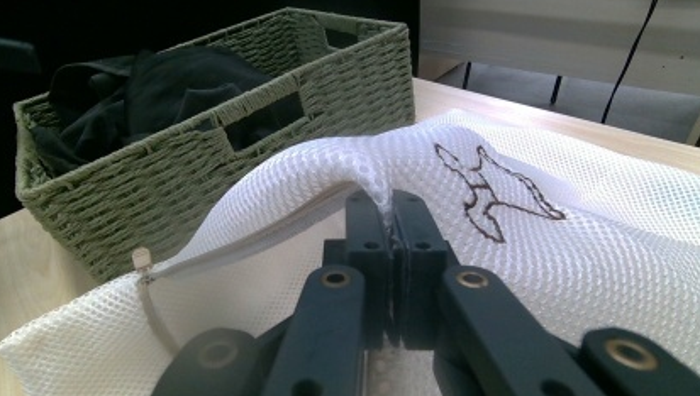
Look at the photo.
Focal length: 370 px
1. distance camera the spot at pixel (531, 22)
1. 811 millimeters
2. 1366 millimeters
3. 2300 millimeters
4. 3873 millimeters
2
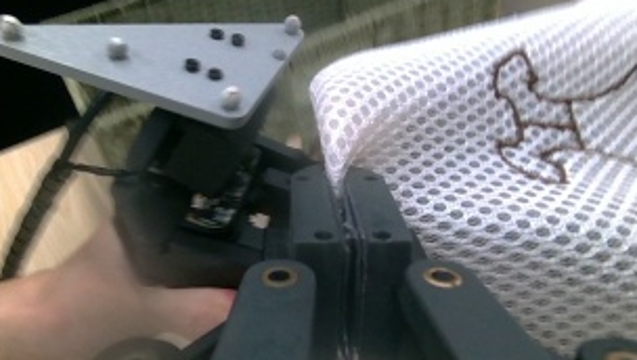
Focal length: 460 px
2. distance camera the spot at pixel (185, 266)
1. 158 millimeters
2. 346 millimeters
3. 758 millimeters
1
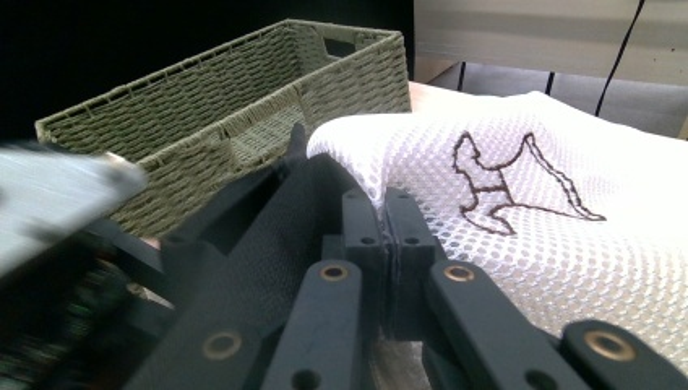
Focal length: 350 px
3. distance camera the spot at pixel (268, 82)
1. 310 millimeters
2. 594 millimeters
2
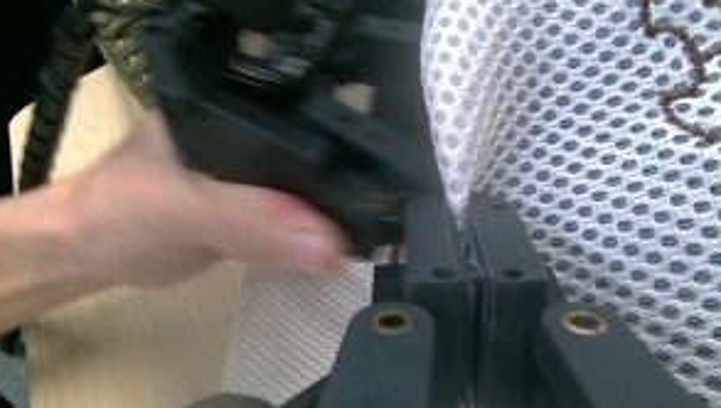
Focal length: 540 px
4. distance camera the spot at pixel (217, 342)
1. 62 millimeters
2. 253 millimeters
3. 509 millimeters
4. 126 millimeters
2
